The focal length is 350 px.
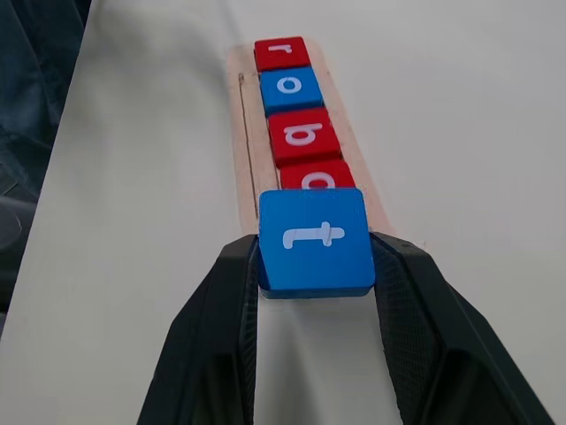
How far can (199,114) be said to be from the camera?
0.199m

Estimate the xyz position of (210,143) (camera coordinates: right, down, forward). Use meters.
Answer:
(-0.036, -0.036, 0.185)

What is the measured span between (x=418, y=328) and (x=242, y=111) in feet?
0.496

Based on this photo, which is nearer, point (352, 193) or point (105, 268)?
point (352, 193)

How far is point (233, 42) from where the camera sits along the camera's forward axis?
0.239m

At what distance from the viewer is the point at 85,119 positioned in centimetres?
20.2

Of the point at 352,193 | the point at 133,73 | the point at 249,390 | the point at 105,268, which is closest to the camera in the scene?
the point at 249,390

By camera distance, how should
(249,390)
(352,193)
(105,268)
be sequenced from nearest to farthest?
1. (249,390)
2. (352,193)
3. (105,268)

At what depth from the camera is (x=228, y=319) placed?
0.065m

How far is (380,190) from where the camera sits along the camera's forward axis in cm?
16.2

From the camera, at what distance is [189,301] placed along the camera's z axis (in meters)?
0.070

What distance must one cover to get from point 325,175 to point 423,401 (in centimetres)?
9.9

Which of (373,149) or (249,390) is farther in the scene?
(373,149)

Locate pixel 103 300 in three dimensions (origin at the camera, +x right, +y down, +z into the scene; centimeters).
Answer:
(-7.0, 3.5, 14.0)

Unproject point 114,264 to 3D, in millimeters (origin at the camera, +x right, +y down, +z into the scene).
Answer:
(-70, 22, 149)

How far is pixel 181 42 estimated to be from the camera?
0.244m

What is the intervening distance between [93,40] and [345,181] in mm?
218

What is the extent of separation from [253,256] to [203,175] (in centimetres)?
9.5

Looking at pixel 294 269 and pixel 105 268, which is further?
pixel 105 268

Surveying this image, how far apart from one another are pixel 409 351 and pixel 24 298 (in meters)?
0.149

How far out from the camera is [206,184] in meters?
0.170

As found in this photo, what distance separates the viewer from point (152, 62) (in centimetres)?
23.2
